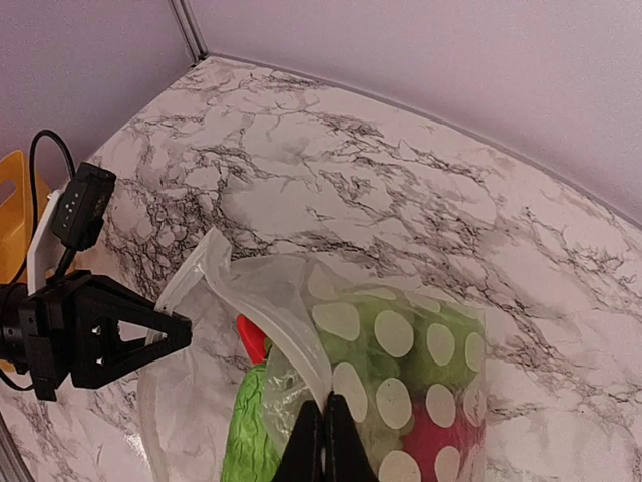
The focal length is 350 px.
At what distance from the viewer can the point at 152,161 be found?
1.582 feet

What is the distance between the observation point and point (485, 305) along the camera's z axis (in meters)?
0.306

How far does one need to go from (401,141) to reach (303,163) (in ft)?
0.432

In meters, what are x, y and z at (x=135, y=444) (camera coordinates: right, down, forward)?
(-0.180, 0.210, 0.277)

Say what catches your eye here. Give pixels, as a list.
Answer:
- zip-top bag [401, 351]

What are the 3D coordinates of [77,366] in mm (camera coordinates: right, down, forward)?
(-149, 81, 174)

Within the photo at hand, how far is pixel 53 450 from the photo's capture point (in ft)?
0.899

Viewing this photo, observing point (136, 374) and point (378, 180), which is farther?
point (378, 180)

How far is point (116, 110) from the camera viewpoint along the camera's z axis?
23.43 inches

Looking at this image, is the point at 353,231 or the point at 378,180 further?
the point at 378,180

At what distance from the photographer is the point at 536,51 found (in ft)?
0.951

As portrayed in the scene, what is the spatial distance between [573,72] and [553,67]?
24 mm

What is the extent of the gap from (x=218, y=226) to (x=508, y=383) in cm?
35.3

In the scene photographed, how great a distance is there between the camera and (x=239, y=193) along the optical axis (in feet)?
1.381

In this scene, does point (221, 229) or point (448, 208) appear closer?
point (448, 208)

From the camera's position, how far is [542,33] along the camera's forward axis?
0.269 metres

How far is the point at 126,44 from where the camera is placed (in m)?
0.539

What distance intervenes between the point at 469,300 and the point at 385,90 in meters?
0.335
